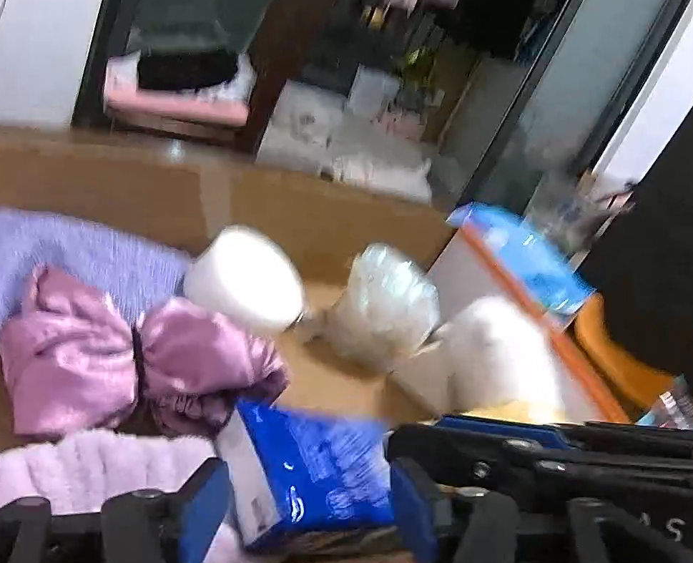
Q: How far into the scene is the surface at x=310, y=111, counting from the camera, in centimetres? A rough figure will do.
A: Estimated at 293 cm.
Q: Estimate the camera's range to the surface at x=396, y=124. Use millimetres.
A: I'd estimate 3465 mm.
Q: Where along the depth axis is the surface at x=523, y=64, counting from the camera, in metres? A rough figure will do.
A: I'd say 2.91 m.
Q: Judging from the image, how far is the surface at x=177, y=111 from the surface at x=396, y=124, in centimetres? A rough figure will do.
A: Roughly 240 cm.
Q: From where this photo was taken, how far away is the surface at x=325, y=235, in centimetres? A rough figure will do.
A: The camera is 34 cm from the surface at x=325, y=235.
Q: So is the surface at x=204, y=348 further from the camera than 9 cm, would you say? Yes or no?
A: Yes.
